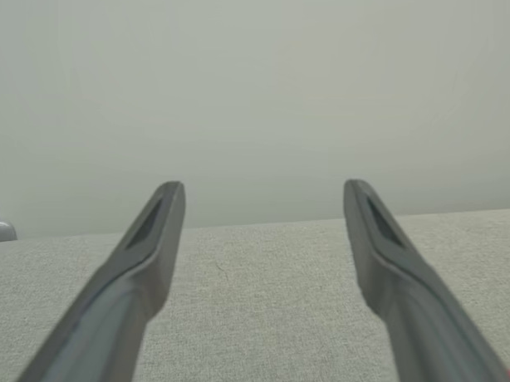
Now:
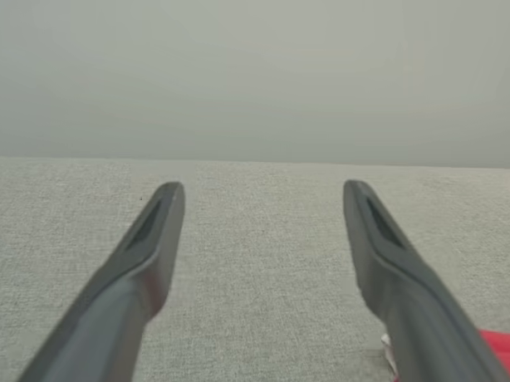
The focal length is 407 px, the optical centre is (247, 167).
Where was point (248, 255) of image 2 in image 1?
[310, 309]
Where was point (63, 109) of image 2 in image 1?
[129, 186]
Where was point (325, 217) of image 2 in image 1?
hidden
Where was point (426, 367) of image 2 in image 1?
on the gripper
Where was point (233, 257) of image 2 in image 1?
[297, 311]
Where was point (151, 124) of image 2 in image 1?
[206, 193]
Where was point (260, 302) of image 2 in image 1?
[325, 351]
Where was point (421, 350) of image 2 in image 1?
on the gripper
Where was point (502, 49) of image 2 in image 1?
out of view
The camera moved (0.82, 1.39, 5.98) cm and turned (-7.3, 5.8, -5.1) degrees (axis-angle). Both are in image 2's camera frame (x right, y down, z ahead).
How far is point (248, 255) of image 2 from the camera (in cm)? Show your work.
In image 1: (310, 309)
Lens distortion: small
With the camera's turn undone = (310, 309) rotated by (7.3, -5.8, 5.1) degrees = (257, 255)
Shift in x = 257 - 248 = 9 px, too small to triangulate
Estimated depth ≈ 30.6 cm
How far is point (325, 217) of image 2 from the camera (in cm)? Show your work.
In image 1: hidden, so can't triangulate
Estimated depth ≈ 36.3 cm
